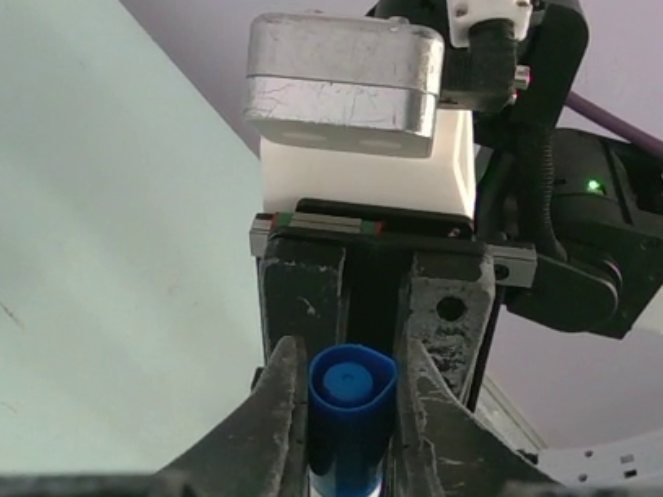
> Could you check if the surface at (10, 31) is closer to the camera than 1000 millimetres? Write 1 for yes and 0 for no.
1
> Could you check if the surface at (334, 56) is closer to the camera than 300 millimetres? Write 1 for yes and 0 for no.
1
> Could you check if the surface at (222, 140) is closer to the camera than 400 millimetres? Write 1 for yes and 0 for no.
0
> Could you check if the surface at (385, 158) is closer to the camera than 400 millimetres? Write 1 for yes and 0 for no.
1
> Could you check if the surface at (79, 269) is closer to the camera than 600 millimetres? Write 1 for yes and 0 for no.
1
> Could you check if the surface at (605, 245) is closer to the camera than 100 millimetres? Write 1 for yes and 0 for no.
0
